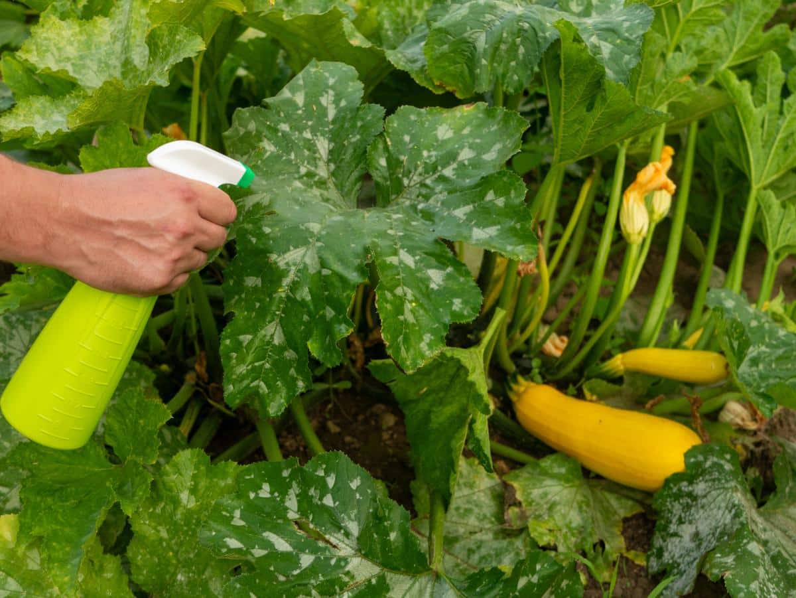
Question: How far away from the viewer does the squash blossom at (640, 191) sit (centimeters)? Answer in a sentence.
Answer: The estimated depth of the squash blossom at (640, 191) from the camera is 84.1 centimetres.

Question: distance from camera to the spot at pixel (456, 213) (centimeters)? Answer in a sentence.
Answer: In camera coordinates, the spot at pixel (456, 213) has a depth of 69.6 centimetres.

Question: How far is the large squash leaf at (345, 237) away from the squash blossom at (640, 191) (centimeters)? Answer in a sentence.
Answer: Measured point to point, the large squash leaf at (345, 237) and the squash blossom at (640, 191) are 27.2 centimetres apart.

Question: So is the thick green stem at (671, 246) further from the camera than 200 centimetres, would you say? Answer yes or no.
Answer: No.

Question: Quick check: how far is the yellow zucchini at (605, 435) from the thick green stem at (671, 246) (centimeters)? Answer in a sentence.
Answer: In the real scene, the yellow zucchini at (605, 435) and the thick green stem at (671, 246) are separated by 18.9 centimetres, point to point.

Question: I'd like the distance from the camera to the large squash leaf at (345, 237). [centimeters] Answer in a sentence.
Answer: The z-distance from the camera to the large squash leaf at (345, 237) is 68.2 centimetres.

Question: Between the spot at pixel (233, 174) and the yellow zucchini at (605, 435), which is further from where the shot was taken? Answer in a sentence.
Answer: Comparing the spot at pixel (233, 174) and the yellow zucchini at (605, 435), the more distant object is the yellow zucchini at (605, 435).

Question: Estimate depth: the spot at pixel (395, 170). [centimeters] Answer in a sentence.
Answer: The scene depth at the spot at pixel (395, 170) is 71.1 centimetres.

